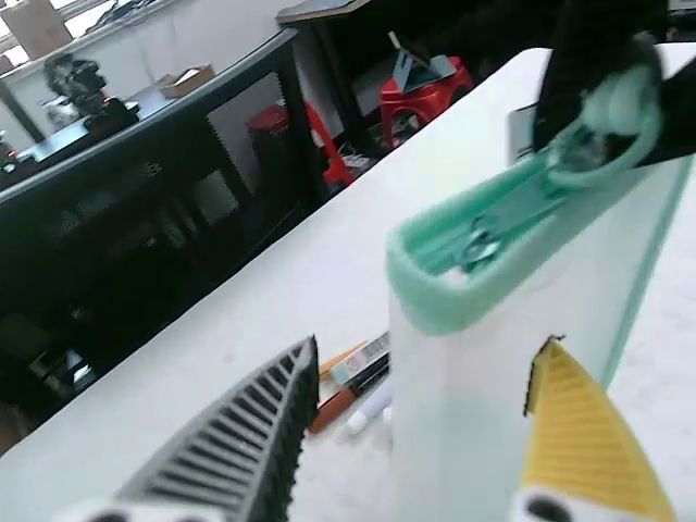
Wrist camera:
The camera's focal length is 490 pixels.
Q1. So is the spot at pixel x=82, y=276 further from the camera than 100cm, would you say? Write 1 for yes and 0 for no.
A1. 0

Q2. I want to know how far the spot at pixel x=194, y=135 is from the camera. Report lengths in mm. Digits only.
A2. 572

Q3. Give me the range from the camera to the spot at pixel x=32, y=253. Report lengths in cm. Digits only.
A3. 52.9

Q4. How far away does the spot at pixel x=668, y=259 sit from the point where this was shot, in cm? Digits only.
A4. 36.1

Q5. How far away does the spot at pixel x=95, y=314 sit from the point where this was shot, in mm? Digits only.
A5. 636

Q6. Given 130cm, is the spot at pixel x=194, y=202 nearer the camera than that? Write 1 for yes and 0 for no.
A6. 1

